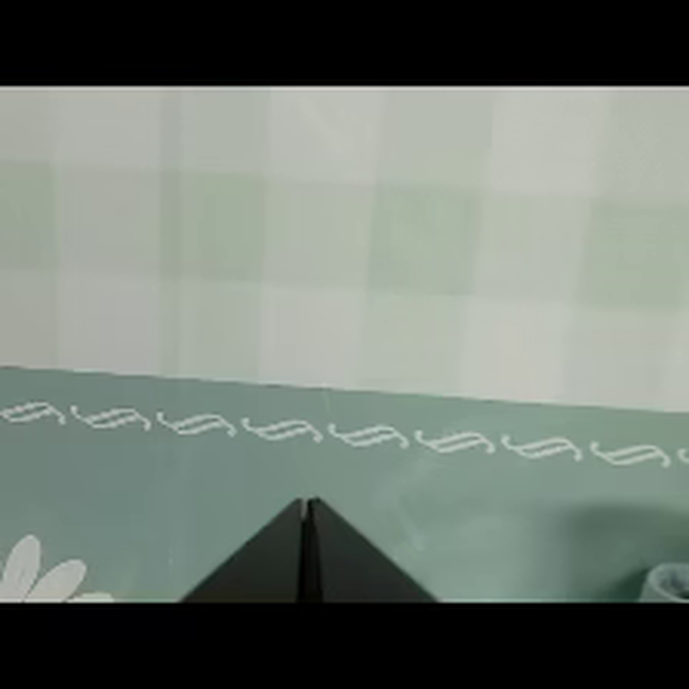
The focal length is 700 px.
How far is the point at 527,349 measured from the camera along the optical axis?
0.290 m

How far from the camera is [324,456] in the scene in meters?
0.307

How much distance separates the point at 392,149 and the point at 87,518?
0.205 metres

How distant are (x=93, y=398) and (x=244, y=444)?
0.067 meters

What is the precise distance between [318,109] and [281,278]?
6.5 centimetres

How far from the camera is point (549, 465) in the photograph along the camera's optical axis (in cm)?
30.5

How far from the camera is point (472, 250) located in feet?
0.911

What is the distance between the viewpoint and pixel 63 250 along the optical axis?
28.2cm

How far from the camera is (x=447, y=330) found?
0.945 ft

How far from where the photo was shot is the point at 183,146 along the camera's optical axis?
0.268 m

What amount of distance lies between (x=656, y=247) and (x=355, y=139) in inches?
4.91

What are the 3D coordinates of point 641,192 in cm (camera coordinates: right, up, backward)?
(13.0, 7.3, -26.9)

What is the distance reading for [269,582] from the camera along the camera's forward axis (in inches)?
5.45

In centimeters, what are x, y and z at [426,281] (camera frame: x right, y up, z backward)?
(5.1, 4.1, -28.2)

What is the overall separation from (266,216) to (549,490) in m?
0.169

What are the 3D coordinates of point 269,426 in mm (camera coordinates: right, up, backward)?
(-13, -18, -303)

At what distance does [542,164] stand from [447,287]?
57mm

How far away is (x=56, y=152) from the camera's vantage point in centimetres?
27.0
